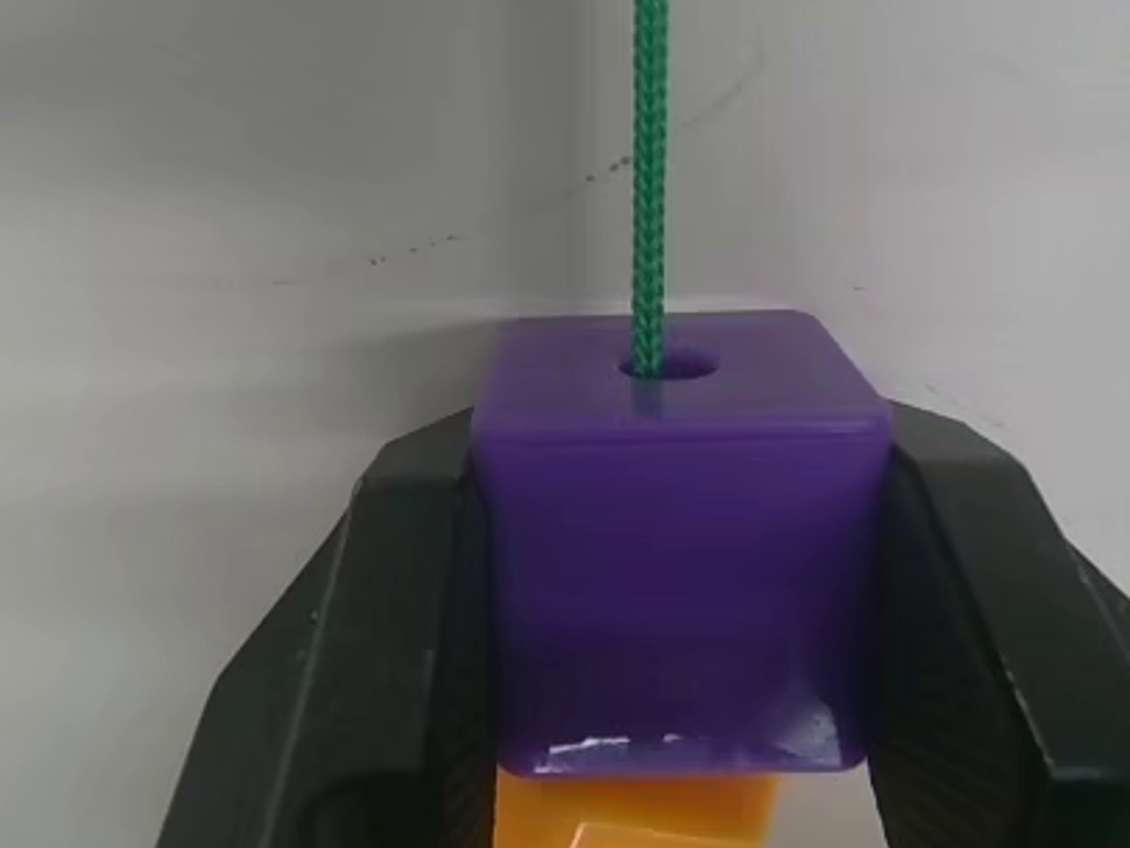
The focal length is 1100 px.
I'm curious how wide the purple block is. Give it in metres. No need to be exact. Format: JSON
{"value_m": 0.03}
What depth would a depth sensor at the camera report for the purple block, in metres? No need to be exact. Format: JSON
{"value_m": 0.08}
